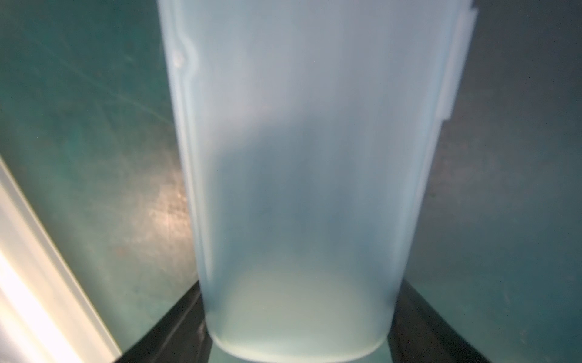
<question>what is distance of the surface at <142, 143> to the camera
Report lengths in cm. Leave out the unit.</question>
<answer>7.5</answer>
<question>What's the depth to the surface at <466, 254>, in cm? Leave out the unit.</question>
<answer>9.4</answer>
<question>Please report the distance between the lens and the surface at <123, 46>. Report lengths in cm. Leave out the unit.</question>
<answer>6.6</answer>
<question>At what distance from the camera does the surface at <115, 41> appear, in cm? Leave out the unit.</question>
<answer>6.5</answer>
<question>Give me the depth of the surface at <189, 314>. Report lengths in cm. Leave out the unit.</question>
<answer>7.4</answer>
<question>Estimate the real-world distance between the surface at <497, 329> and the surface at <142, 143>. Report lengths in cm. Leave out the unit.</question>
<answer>19.3</answer>
